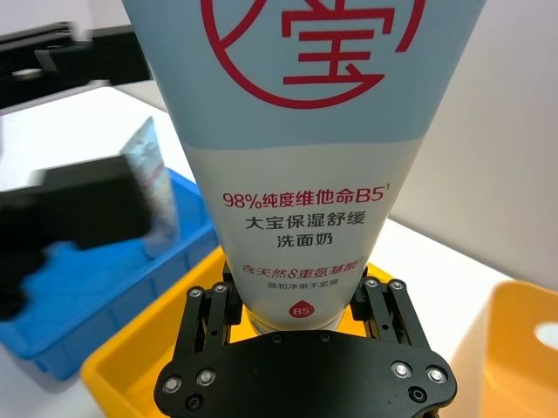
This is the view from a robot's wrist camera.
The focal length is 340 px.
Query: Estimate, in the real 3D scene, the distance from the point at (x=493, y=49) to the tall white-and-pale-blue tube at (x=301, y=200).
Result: 373 millimeters
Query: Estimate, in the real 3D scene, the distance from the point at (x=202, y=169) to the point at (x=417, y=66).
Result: 51 millimeters
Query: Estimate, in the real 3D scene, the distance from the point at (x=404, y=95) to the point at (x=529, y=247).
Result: 479 millimeters
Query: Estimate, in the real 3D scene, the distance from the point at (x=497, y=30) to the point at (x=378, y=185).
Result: 359 millimeters
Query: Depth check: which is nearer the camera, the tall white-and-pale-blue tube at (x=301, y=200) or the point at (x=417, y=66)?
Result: the point at (x=417, y=66)
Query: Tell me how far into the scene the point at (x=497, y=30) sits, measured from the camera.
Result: 337 millimeters
